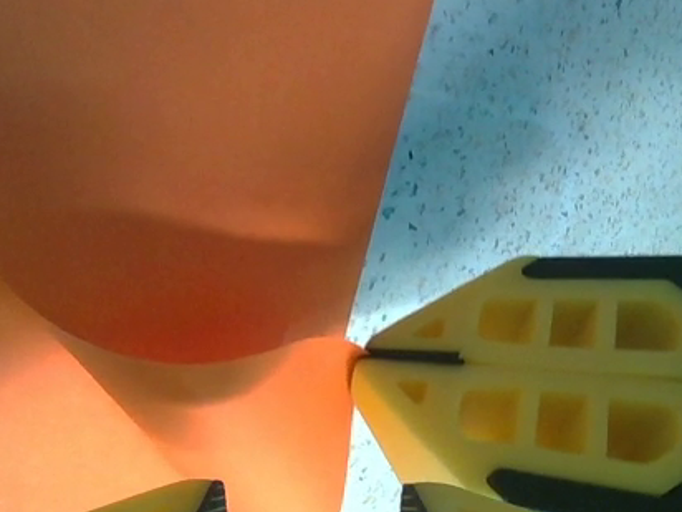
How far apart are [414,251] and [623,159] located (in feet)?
0.402

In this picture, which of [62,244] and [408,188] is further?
[408,188]

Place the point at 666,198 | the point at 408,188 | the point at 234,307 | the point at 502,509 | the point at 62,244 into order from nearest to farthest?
the point at 502,509 < the point at 62,244 < the point at 234,307 < the point at 408,188 < the point at 666,198

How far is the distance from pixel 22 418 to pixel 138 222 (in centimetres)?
3.9

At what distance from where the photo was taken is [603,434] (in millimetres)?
104

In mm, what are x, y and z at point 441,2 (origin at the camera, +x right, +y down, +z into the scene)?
(22, -57, 147)

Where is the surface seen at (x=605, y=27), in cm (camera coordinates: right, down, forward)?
(8.2, -7.1, 20.5)

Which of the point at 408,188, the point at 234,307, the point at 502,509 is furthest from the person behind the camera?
the point at 408,188

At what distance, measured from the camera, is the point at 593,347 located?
0.115 m

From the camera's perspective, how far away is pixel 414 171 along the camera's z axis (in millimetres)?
161

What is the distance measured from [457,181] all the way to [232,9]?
8.6 cm

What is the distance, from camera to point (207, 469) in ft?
0.469

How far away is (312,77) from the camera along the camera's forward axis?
0.413 feet

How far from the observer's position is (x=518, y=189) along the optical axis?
0.661ft

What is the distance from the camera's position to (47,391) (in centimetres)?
10.8

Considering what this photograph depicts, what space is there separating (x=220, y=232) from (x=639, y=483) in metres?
0.082

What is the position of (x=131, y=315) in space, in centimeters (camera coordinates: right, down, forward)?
(-3.8, 1.1, 11.5)

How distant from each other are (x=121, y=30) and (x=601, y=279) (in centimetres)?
9.4

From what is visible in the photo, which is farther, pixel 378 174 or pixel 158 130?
pixel 378 174

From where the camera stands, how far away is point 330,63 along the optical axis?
0.420 feet

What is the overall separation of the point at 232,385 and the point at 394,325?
0.126 feet

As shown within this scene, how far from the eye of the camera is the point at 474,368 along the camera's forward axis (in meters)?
0.119
